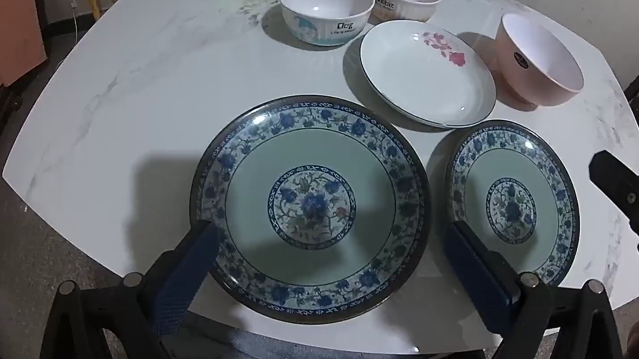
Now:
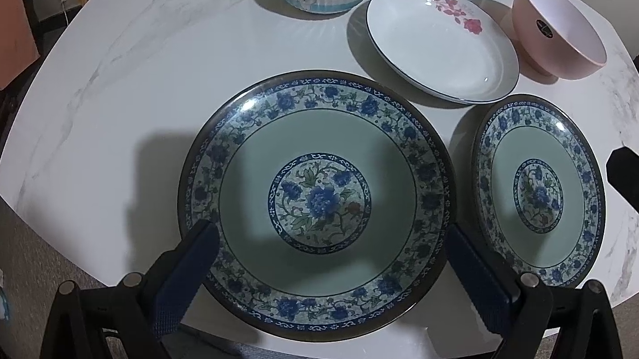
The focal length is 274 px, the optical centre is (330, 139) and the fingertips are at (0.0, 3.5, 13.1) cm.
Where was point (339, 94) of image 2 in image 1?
[333, 116]
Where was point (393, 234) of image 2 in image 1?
[374, 236]
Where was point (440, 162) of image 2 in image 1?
[417, 176]
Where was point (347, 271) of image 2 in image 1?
[333, 265]
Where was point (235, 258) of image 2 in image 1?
[237, 249]
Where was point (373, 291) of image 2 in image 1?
[355, 283]
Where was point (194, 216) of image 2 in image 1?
[204, 211]
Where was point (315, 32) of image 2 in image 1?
[316, 61]
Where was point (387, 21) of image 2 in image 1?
[379, 54]
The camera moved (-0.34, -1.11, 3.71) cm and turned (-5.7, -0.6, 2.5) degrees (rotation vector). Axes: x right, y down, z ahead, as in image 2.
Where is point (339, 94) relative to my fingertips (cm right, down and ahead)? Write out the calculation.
Match in image 1: (333, 116)
Lens distortion: small
Corrected for the turn = (333, 116) rotated by (5.7, 0.6, -2.5) degrees = (334, 88)
Parallax in y = 88 - 94 = -6 px, too small to triangulate
Depth ≈ 22.0 cm
Right of the camera = (x - centre x) × depth / focal length = (339 - 330) × 22.0 / 274 = 0.7 cm
Down from the camera = (y - centre y) × depth / focal length = (94 - 139) × 22.0 / 274 = -3.6 cm
Offset = (right, down, depth) - fingertips = (0.7, -3.6, 22.0) - (0.0, 3.5, 13.1) = (0.7, -7.1, 8.9) cm
Is that point where the fingertips would close? no
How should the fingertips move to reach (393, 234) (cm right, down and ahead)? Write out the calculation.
Match in image 1: (374, 236)
Lens distortion: small
Corrected for the turn = (374, 236) rotated by (5.7, 0.6, -2.5) degrees = (379, 204)
Parallax in y = 204 - 234 = -30 px
Pixels from centre = 204 - 139 = 65 px
Depth = (focal length × move down - pixels from centre × move ahead) / parallax = (274 × (-1.11) - 65 × 3.71) / (-30) = (-304.14 - 241.15) / (-30) = -545.29 / (-30) = 18.2 cm
Right of the camera ≈ 4.5 cm
Down from the camera ≈ 6.7 cm
Offset = (right, down, depth) - fingertips = (4.5, 6.7, 18.2) - (0.0, 3.5, 13.1) = (4.5, 3.2, 5.1) cm
Is that point where the fingertips would close? no
